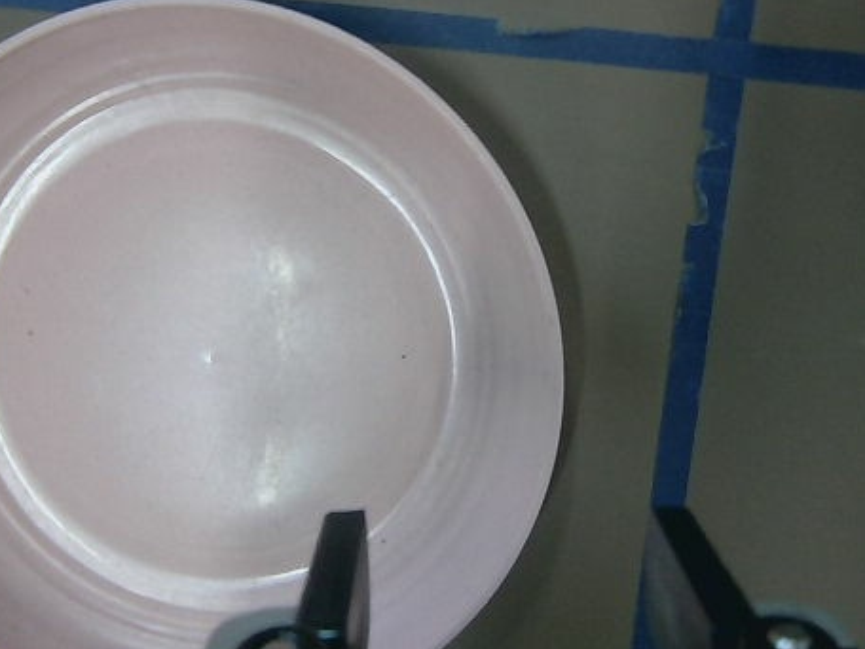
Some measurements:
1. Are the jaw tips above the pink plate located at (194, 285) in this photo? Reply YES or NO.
NO.
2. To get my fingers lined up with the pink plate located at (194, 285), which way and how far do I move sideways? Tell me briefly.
From here, 8.5 cm to the left.
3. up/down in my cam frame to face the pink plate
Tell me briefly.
The answer is up.
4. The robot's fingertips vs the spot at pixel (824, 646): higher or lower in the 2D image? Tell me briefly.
The robot's fingertips are higher in the 2D image.
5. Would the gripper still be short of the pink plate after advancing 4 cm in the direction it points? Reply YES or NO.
YES
